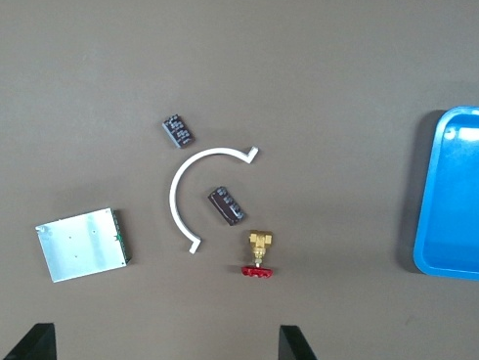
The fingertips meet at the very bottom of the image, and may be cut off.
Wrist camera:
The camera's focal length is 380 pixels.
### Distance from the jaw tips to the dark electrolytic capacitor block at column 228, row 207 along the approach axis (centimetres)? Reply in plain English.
The gripper's remaining advance to be level with the dark electrolytic capacitor block at column 228, row 207 is 44.4 centimetres.

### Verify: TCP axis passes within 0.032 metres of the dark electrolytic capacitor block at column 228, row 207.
no

